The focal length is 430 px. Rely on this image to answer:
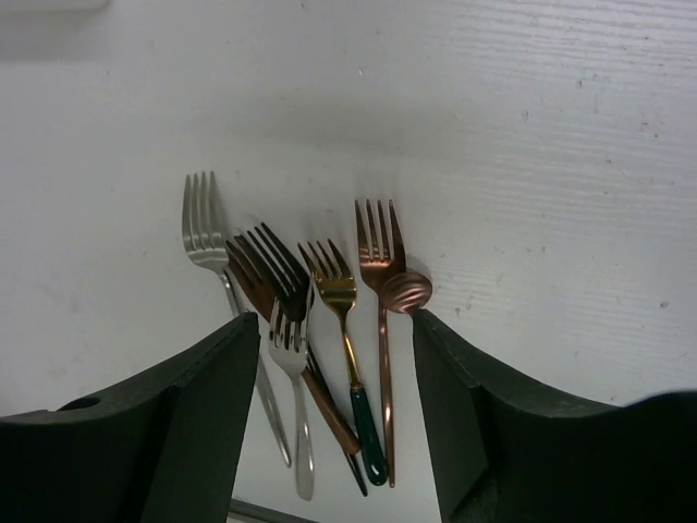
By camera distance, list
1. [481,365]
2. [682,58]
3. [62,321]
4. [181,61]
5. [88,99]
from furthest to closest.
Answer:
[62,321]
[88,99]
[181,61]
[682,58]
[481,365]

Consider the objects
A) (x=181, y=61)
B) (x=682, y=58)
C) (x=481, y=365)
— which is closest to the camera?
(x=481, y=365)

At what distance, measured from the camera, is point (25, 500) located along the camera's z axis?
0.048 m

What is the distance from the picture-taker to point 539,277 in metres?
0.231

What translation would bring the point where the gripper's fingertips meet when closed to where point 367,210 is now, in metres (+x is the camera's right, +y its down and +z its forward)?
(0.014, -0.049, 0.088)

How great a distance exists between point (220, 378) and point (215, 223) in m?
0.169

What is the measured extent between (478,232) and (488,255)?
14 millimetres

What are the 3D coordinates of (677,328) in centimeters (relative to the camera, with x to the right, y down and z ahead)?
(17.3, 3.4, 22.5)

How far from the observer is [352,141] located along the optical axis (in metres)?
0.225

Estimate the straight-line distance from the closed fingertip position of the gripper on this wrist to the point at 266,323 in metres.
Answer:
0.140

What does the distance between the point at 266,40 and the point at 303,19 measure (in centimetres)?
2.2

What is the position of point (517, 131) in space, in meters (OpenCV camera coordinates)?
(0.081, -0.064, 0.206)

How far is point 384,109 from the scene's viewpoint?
21.6 centimetres

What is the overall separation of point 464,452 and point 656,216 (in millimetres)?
187

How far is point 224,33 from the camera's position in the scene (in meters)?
0.219

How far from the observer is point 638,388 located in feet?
0.794

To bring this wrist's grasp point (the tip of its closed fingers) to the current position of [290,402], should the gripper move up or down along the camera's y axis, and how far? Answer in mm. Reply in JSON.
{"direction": "down", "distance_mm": 78}

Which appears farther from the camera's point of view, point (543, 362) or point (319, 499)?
point (319, 499)

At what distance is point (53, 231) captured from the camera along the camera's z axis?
0.293 metres

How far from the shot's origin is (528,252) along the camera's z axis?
0.745 feet

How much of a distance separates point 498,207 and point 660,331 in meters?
0.111

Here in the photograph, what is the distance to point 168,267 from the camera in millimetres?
283

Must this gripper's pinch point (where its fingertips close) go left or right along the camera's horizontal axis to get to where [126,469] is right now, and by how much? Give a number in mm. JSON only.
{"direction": "left", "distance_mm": 28}

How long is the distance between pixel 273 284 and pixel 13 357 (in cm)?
25.9

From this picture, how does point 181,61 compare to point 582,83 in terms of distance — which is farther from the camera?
point 181,61

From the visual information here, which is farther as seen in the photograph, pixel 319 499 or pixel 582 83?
pixel 319 499

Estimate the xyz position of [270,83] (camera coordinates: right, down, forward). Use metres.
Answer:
(-0.042, -0.095, 0.224)
